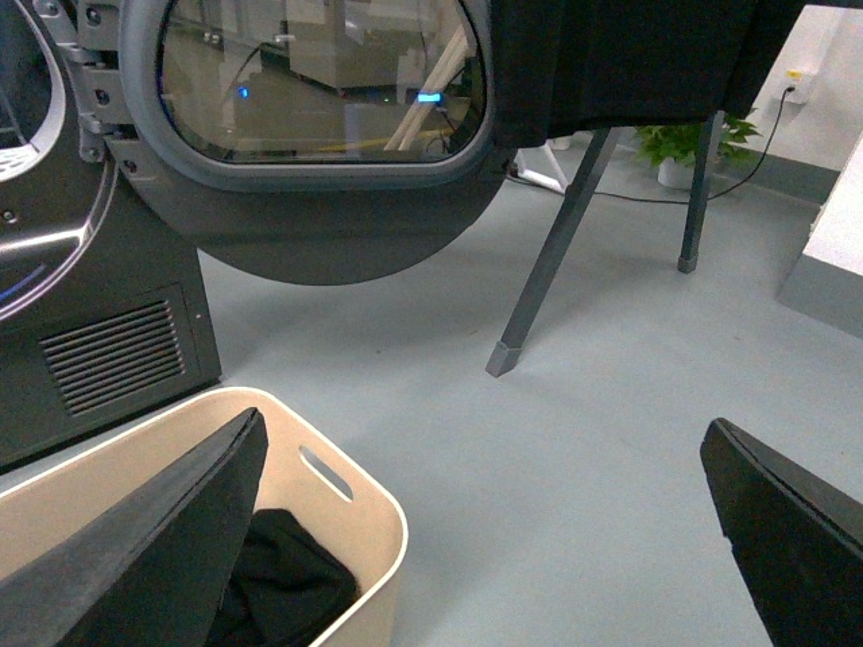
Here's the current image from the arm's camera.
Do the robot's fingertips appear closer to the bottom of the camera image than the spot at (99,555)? no
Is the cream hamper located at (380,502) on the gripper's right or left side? left
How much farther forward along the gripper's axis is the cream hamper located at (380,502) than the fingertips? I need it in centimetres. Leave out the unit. 24.9
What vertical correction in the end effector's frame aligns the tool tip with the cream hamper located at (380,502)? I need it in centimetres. down by 29.2
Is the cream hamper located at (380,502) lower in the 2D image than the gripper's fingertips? yes
